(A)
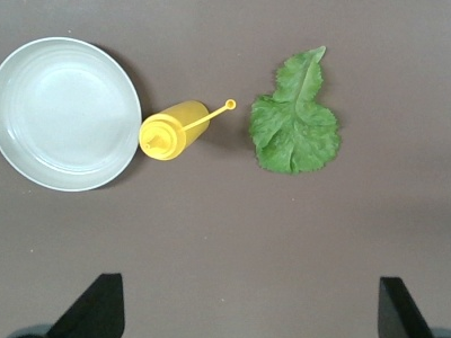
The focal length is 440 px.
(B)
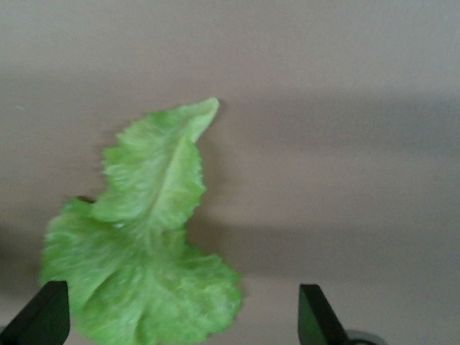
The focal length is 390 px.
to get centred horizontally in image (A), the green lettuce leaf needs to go left.
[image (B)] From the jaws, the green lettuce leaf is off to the left as seen in the photo.
